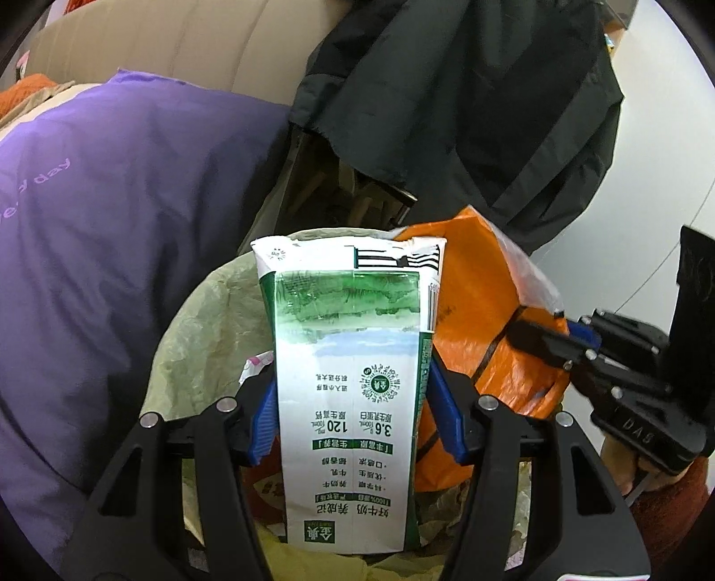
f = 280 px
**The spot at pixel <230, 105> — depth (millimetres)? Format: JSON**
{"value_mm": 365}

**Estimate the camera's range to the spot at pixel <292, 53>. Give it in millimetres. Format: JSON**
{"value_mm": 416}

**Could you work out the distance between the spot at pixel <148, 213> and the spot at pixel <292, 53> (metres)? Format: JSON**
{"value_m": 0.505}

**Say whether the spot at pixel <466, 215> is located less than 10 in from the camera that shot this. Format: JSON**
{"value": true}

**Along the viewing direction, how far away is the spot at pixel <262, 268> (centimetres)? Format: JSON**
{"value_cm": 10.1}

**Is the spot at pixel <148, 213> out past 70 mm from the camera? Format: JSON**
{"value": true}

